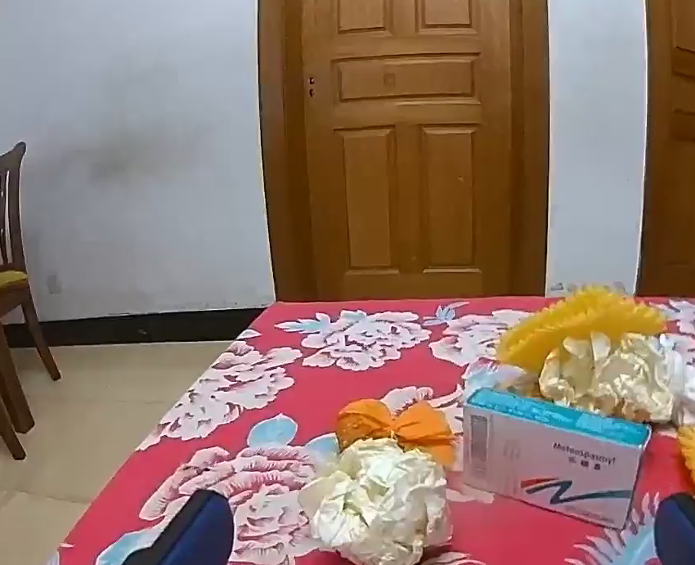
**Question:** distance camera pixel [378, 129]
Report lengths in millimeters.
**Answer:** 1824 mm.

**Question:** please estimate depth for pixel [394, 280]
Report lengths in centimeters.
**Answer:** 197.2 cm.

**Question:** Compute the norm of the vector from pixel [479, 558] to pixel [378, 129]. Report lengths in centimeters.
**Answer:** 177.7 cm.

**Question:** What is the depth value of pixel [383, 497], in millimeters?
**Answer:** 178 mm.

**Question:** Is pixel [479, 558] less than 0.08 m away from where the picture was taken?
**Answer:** No.

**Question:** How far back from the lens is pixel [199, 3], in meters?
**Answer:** 1.579 m.

